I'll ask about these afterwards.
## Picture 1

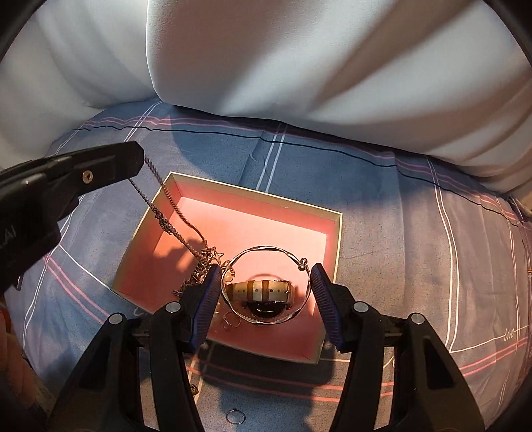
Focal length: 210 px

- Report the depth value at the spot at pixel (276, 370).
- roughly 16.1cm
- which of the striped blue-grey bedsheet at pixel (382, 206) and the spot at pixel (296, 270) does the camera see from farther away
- the striped blue-grey bedsheet at pixel (382, 206)
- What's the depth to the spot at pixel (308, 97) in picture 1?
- roughly 20.0cm
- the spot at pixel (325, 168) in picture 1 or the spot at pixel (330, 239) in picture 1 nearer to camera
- the spot at pixel (330, 239) in picture 1
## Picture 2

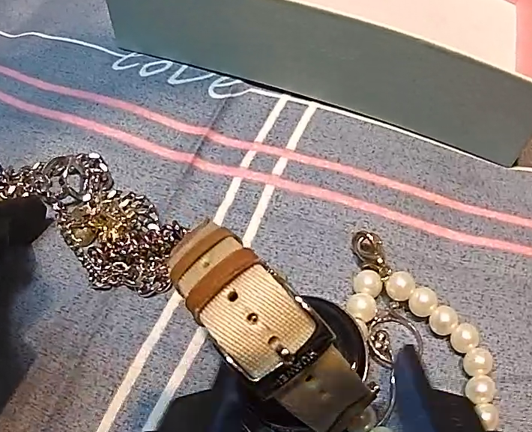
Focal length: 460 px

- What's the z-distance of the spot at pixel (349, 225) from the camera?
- roughly 16.7cm
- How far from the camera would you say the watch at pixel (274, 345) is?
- roughly 8.6cm
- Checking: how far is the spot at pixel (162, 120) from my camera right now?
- roughly 19.3cm
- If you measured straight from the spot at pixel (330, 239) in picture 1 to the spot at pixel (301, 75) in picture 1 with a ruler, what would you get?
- roughly 18.0cm
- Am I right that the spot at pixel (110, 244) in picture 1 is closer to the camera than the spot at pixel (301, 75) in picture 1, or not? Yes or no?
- no
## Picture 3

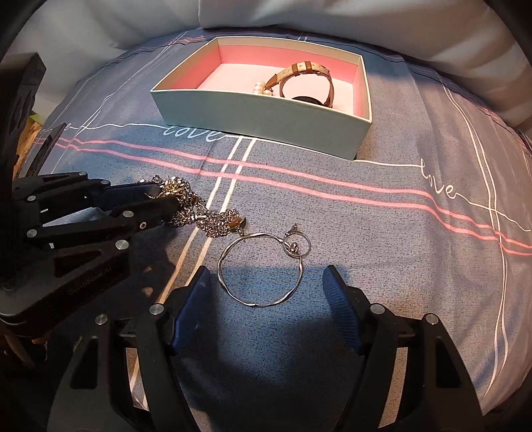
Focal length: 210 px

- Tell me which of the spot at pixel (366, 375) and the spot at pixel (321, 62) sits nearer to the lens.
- the spot at pixel (366, 375)
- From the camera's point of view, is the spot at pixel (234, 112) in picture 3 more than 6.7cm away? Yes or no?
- yes
